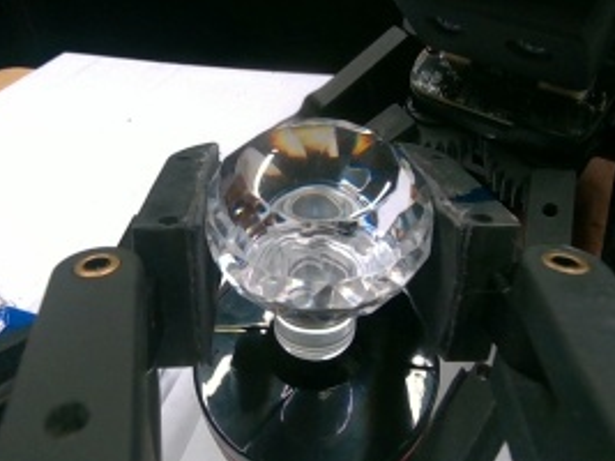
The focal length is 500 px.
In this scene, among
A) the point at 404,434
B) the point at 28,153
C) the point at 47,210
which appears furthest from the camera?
the point at 28,153

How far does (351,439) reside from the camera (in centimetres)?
9.4

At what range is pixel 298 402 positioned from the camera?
0.10 metres

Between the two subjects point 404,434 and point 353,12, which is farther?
point 353,12

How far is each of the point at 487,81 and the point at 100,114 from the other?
0.38 m

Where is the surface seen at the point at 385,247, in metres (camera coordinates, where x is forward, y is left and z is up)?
(0.078, -0.012, -0.003)

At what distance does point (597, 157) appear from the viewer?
13.3cm

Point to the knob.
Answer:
(319, 220)

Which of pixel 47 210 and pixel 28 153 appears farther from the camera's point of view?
pixel 28 153

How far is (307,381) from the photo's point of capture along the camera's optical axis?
0.320 feet

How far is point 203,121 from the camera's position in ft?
1.35

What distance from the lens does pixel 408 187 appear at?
8.1 cm

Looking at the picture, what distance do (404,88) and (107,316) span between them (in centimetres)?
11.9

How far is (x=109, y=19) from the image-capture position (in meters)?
1.11

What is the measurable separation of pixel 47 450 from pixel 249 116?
0.39 metres

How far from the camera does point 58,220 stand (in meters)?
0.31

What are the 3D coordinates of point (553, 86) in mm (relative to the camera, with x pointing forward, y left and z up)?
(120, -58, 34)

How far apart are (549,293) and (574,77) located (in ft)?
0.21
